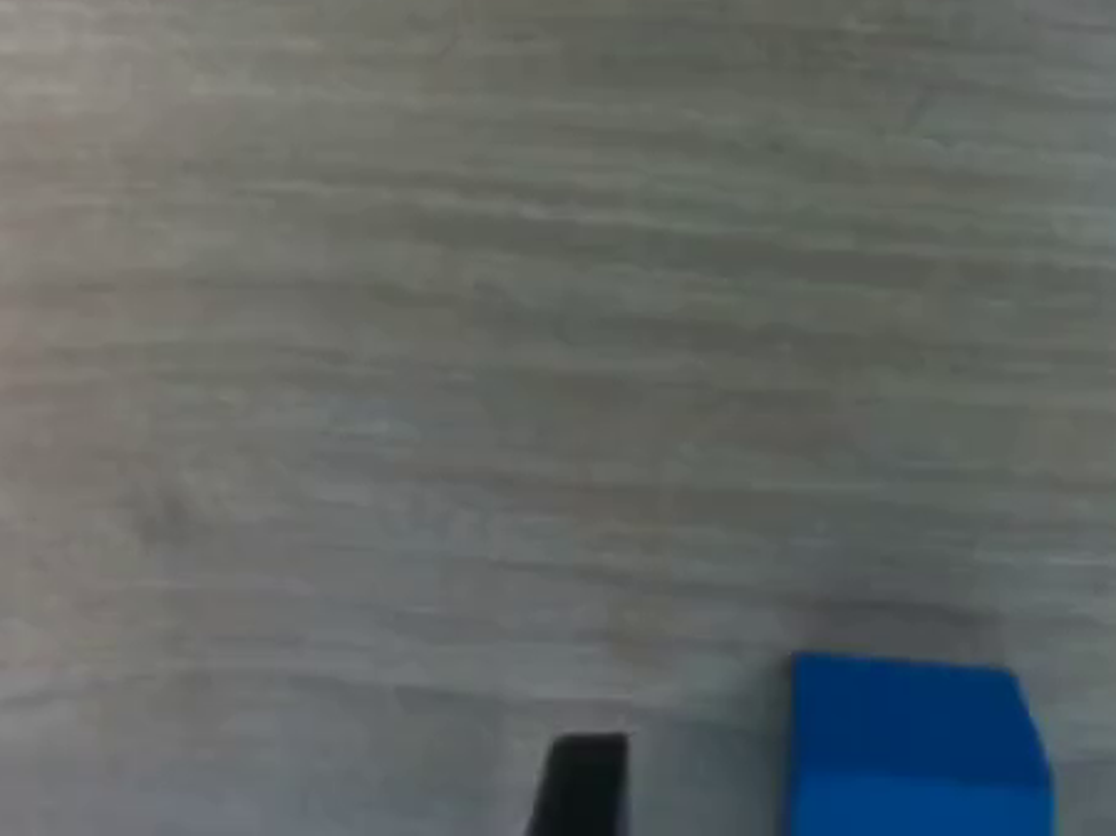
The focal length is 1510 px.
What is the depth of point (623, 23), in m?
0.157
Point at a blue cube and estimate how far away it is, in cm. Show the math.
Pixel: (903, 747)
Edges: (792, 744), (1040, 744)
Apparent span = 1040 - 792 = 248 px
Actual span ~ 2.5 cm
Distance from the camera = focal length * actual span / apparent span = 1510 * 2.5 / 248 = 15.2 cm
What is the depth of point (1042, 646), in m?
0.170
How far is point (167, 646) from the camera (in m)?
0.170
